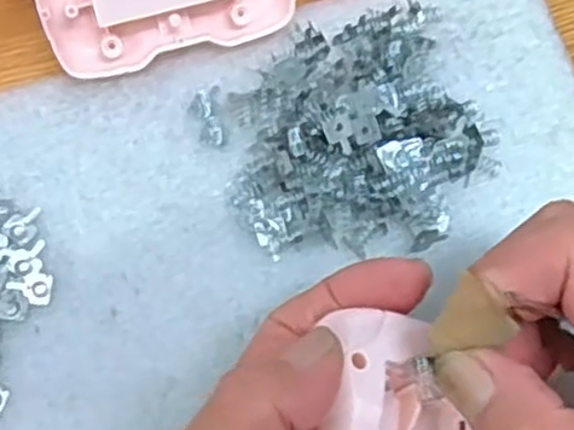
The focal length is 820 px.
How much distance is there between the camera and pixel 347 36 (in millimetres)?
299

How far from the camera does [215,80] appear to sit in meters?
0.298

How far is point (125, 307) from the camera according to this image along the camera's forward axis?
0.868ft

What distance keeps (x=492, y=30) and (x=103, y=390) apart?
0.194 metres

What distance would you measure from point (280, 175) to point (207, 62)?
57 mm

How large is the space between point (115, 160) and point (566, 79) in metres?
0.168

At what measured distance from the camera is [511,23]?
0.317 meters

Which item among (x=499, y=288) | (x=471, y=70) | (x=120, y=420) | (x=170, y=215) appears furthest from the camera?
(x=471, y=70)

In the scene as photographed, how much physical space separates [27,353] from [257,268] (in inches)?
3.11

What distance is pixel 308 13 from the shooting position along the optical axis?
310 mm

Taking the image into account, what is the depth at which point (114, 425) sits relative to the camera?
252 millimetres

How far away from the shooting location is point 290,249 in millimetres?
275

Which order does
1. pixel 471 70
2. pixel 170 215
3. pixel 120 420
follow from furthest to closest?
pixel 471 70 → pixel 170 215 → pixel 120 420

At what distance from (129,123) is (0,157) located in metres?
0.046

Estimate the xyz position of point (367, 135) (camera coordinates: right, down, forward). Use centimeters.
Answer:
(2.6, -2.6, 27.1)

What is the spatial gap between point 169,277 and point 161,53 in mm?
83

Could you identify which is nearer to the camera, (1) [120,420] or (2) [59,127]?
(1) [120,420]

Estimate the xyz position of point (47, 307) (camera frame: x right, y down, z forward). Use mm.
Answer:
(-78, 30, 263)

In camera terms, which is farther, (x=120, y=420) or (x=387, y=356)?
(x=120, y=420)

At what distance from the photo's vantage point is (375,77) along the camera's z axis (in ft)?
0.932

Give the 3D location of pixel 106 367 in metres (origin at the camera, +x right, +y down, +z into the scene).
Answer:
(-0.057, 0.049, 0.258)

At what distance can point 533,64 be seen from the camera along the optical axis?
0.310 meters

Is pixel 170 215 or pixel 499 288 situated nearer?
pixel 499 288
